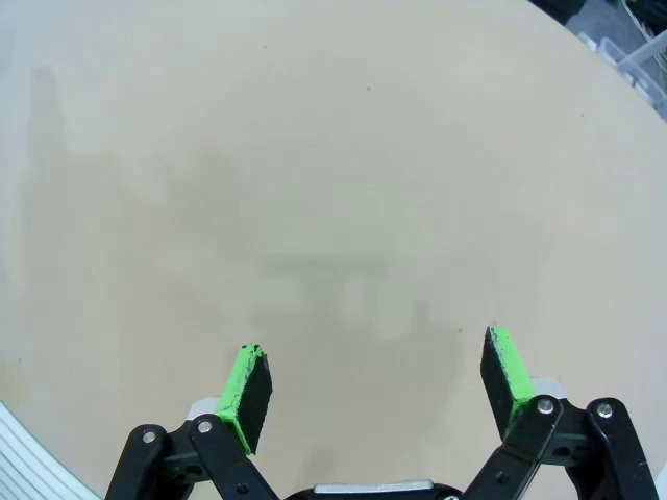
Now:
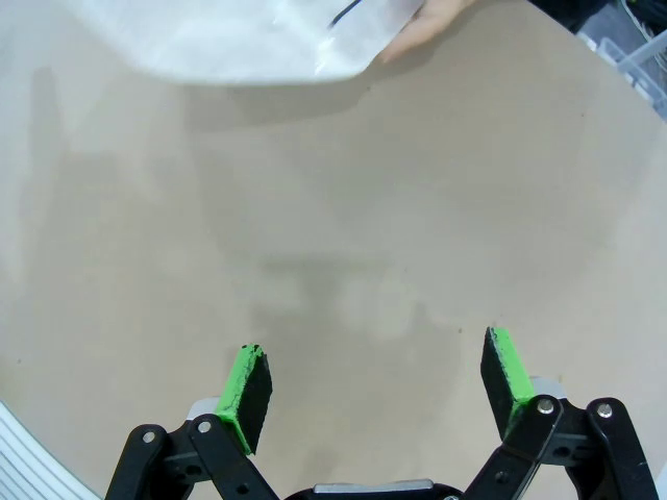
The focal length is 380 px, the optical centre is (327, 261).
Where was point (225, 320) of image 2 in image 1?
[224, 319]
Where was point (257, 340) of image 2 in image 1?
[257, 339]
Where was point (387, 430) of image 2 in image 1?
[386, 430]
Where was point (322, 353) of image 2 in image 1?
[322, 353]
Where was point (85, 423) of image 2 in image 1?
[85, 423]
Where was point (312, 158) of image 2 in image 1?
[311, 157]
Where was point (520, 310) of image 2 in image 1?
[520, 310]
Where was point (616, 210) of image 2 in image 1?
[616, 209]
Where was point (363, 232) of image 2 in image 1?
[362, 231]
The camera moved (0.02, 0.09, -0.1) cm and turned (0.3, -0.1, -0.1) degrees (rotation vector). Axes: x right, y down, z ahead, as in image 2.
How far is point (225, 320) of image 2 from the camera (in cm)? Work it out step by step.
Same point in image 1: (224, 319)
Lens distortion: small
Without the rotation = (224, 319) rotated by (-0.3, 0.1, 0.1) degrees = (225, 321)
Parallax in y = 321 − 320 = 1 px, too small to triangulate
Depth by eye ≈ 26.0 cm
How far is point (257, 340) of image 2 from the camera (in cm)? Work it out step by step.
Same point in image 1: (257, 339)
Lens distortion: small
Without the rotation = (257, 339) rotated by (-0.3, 0.1, 0.1) degrees = (257, 341)
Parallax in y = 341 − 340 = 1 px, too small to triangulate
Depth by eye ≈ 25.7 cm
